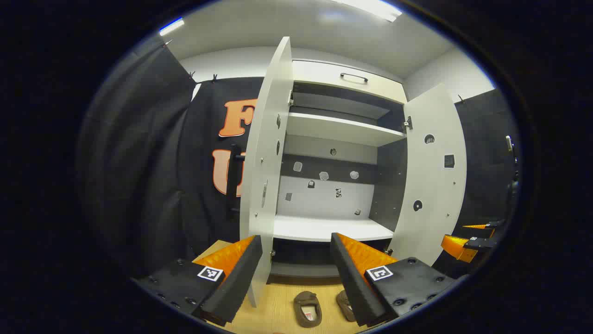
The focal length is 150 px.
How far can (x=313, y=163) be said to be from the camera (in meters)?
0.804

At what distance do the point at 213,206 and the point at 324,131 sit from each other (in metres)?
0.858

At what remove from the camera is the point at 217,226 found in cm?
84.2

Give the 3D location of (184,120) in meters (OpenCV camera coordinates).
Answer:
(-0.900, -0.443, 0.872)

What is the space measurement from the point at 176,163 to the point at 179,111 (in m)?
0.468

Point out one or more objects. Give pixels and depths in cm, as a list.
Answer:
- white shoe cabinet (338,130): 63.8 cm
- handle (354,78): 55.1 cm

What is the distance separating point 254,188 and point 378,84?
78.3 cm

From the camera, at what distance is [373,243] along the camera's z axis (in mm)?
591

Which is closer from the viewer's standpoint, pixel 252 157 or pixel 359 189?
pixel 252 157

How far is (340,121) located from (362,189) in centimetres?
48.0

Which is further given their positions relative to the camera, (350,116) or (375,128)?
(350,116)

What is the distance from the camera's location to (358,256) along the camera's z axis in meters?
0.091

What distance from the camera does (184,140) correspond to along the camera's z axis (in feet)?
2.798

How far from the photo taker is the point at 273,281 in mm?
440

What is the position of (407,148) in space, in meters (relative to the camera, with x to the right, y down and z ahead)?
(0.484, -0.106, 0.507)

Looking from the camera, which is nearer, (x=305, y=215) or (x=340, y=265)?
(x=340, y=265)

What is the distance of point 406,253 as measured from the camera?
34.8 cm

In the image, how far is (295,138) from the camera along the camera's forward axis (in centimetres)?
81.1
